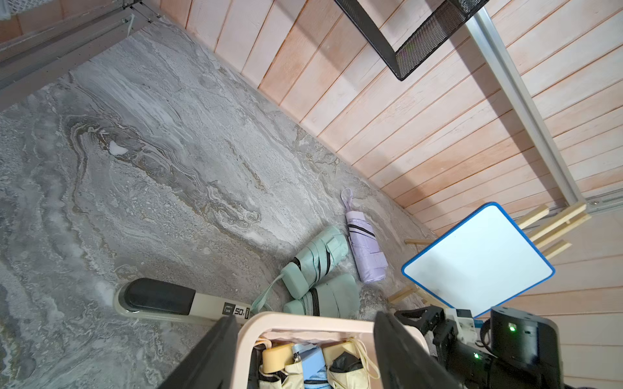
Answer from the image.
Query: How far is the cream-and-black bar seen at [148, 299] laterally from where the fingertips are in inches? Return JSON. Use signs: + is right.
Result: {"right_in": -6.2}
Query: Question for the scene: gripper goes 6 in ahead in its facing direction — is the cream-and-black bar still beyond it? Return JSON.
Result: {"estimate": false}
